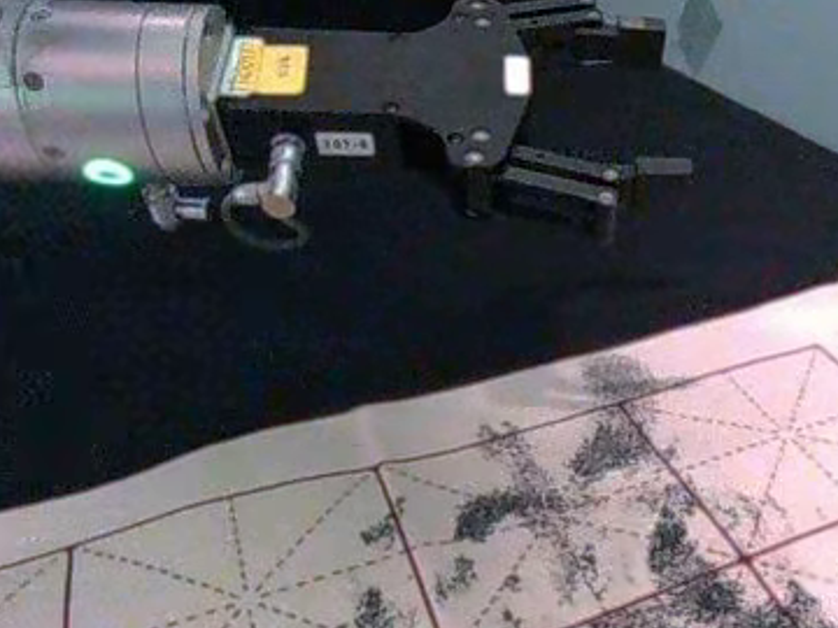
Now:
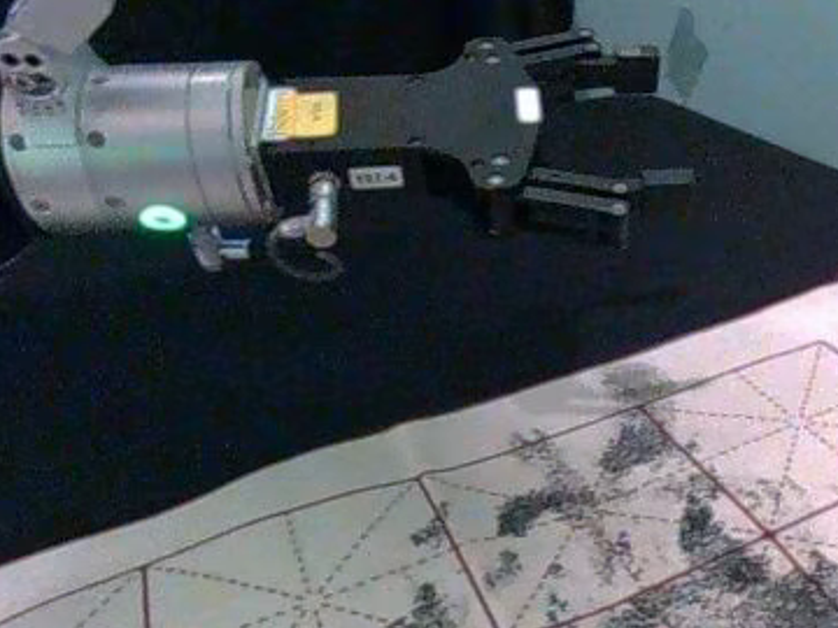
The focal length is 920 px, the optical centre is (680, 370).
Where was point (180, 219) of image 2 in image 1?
[127, 175]
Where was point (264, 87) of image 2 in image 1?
[229, 35]
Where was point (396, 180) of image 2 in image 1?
[367, 148]
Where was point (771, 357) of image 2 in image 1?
[763, 359]
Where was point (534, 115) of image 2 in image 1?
[523, 86]
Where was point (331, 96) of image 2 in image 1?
[301, 51]
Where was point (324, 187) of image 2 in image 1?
[287, 151]
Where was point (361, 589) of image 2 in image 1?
[302, 590]
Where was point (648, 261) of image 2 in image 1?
[642, 244]
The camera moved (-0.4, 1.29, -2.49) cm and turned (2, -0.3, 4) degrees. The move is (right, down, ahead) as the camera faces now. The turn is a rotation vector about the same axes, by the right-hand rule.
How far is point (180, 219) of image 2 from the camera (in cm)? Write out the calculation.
Match in image 1: (127, 175)
Lens distortion: small
Without the rotation = (127, 175) rotated by (-2, 0.3, -4) degrees = (126, 247)
Shift in x = 126 - 180 = -54 px
Pixels from centre = 126 - 680 = -554 px
Depth = (focal length * move right - pixels from centre * move ahead) / shift = (920 * (-0.4) - (-554) * (-2.49)) / (-54) = (-368 - 1379.46) / (-54) = -1747.46 / (-54) = 32.4 cm
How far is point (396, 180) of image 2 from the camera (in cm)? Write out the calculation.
Match in image 1: (367, 148)
Lens distortion: small
Without the rotation = (367, 148) rotated by (-2, 0.3, -4) degrees = (361, 204)
Shift in x = 361 - 396 = -35 px
Pixels from centre = 361 - 680 = -319 px
Depth = (focal length * move right - pixels from centre * move ahead) / shift = (920 * (-0.4) - (-319) * (-2.49)) / (-35) = (-368 - 794.31) / (-35) = -1162.31 / (-35) = 33.2 cm
